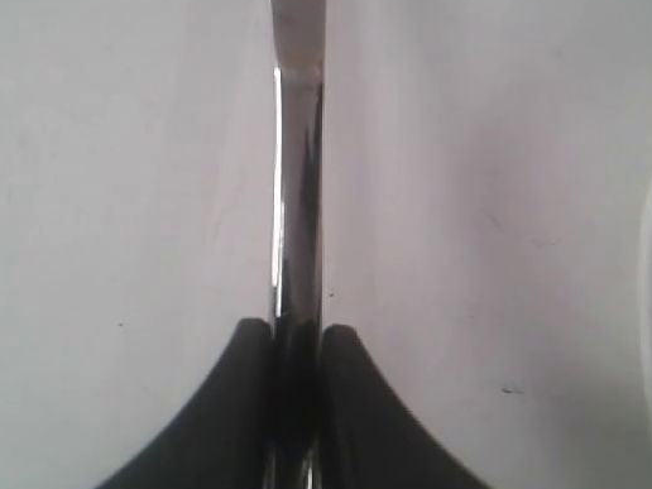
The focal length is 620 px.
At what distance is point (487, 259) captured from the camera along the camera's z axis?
17.1 centimetres

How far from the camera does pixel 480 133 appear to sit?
17.1 centimetres

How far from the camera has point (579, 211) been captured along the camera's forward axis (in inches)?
6.76

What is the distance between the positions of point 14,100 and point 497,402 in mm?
153

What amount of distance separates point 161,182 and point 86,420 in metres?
0.067

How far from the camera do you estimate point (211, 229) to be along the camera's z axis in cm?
16.7

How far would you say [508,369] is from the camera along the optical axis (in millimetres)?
171

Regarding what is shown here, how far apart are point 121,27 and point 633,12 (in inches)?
5.44

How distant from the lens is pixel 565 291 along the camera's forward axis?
0.562 ft

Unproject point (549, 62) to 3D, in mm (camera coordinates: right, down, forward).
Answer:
(60, -49, 171)

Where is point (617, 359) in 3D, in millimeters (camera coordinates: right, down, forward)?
(78, 31, 172)

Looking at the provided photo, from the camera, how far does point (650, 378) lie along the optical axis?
17.2 centimetres

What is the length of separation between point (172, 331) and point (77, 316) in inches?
1.02

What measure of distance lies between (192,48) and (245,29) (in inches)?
0.60

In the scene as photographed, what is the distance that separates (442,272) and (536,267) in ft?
0.082

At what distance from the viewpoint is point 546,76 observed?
0.561 ft

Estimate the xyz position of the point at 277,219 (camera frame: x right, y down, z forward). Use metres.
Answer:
(-0.013, -0.007, 0.167)

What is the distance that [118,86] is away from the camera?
16.7 cm
